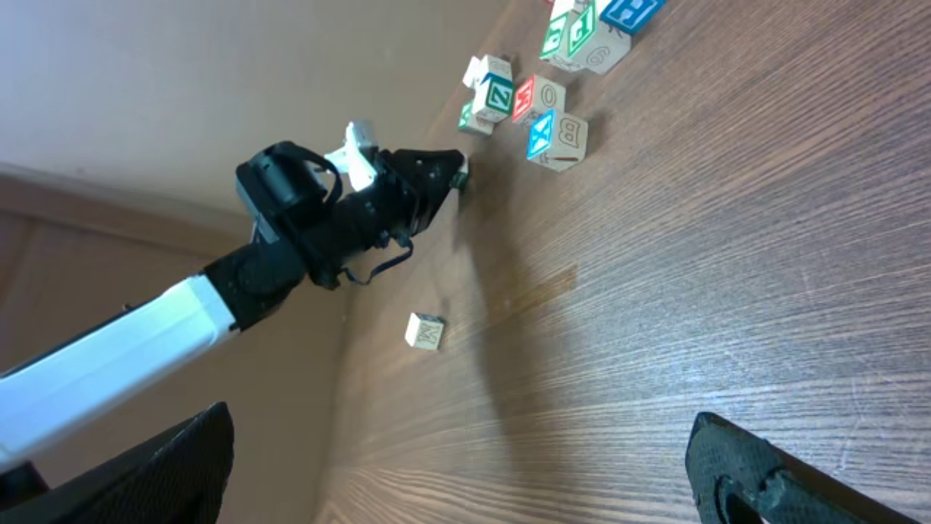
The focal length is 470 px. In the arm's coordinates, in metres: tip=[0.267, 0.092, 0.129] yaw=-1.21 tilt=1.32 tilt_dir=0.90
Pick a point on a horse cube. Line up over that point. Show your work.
Horse cube: at (557, 140)
Spot straight below the gripper: (862, 479)
Gap right in the picture ≈ -0.091 m
Gap up in the picture ≈ 0.220 m
Picture right, in the arm's axes = (cos(yaw), sin(yaw)) = (cos(-1.21), sin(-1.21)) = (0.353, -0.936)
Picture up, in the arm's axes = (-sin(yaw), cos(yaw)) = (0.936, 0.353)
Move = gap right × picture right + gap up × picture up = -0.091 × (0.353, -0.936) + 0.220 × (0.936, 0.353) = (0.174, 0.163) m
Target = tip + move = (0.267, 0.092) + (0.174, 0.163) = (0.441, 0.255) m
Length of the move = √(0.174² + 0.163²) = 0.238 m
Lined up already (within 0.02 m)? 0.238 ≥ 0.02, so no
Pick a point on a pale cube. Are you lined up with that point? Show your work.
Pale cube: at (425, 325)
Spot straight below the gripper: (862, 479)
Gap right in the picture ≈ -0.335 m
Gap up in the picture ≈ 0.181 m
Picture right, in the arm's axes = (cos(yaw), sin(yaw)) = (cos(-1.21), sin(-1.21)) = (0.353, -0.936)
Picture up, in the arm's axes = (-sin(yaw), cos(yaw)) = (0.936, 0.353)
Move = gap right × picture right + gap up × picture up = -0.335 × (0.353, -0.936) + 0.181 × (0.936, 0.353) = (0.051, 0.377) m
Target = tip + move = (0.267, 0.092) + (0.051, 0.377) = (0.318, 0.469) m
Length of the move = √(0.051² + 0.377²) = 0.380 m
Lined up (within 0.02 m)? 0.380 ≥ 0.02, so no
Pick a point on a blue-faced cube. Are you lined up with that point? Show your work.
Blue-faced cube: at (492, 104)
Spot straight below the gripper: (862, 479)
Gap right in the picture ≈ -0.178 m
Gap up in the picture ≈ 0.353 m
Picture right, in the arm's axes = (cos(yaw), sin(yaw)) = (cos(-1.21), sin(-1.21)) = (0.353, -0.936)
Picture up, in the arm's axes = (-sin(yaw), cos(yaw)) = (0.936, 0.353)
Move = gap right × picture right + gap up × picture up = -0.178 × (0.353, -0.936) + 0.353 × (0.936, 0.353) = (0.268, 0.291) m
Target = tip + move = (0.267, 0.092) + (0.268, 0.291) = (0.535, 0.383) m
Length of the move = √(0.268² + 0.291²) = 0.396 m
Lined up (within 0.02 m)? 0.396 ≥ 0.02, so no
